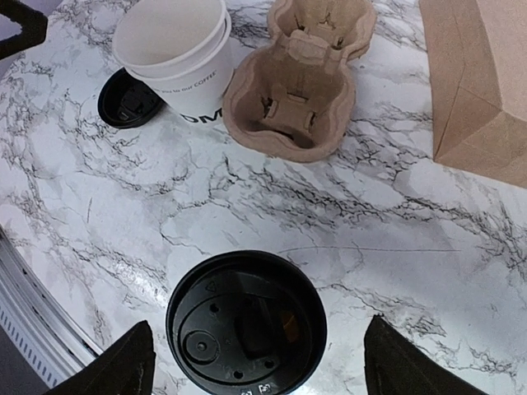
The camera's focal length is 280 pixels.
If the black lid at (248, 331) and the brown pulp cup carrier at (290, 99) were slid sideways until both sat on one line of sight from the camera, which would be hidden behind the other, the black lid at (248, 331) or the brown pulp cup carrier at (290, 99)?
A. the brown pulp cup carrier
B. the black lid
A

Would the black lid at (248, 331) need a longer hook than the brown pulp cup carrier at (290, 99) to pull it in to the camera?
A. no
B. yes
A

